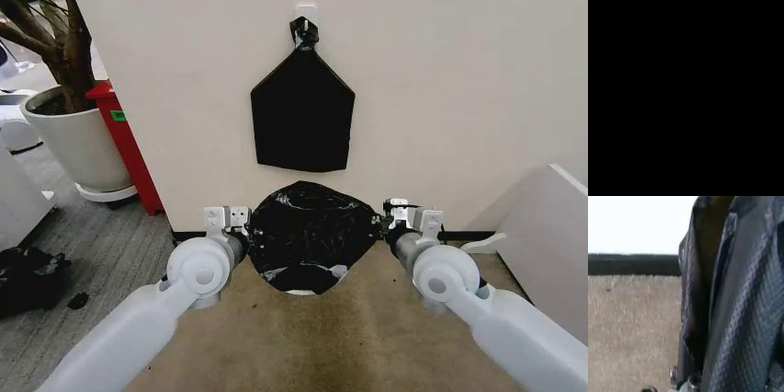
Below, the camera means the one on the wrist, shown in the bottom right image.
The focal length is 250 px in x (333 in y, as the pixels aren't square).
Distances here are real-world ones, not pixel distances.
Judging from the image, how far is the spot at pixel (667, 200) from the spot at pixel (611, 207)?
Approximately 10.2 centimeters.
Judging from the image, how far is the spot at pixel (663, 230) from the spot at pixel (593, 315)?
Approximately 20.3 centimeters.
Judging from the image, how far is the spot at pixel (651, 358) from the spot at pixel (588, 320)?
Approximately 14.8 centimeters.
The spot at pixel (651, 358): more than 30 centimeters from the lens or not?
Yes.
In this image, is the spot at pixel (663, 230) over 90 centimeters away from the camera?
No.
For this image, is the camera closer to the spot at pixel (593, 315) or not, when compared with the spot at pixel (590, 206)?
No.
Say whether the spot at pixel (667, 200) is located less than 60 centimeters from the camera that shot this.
Yes.
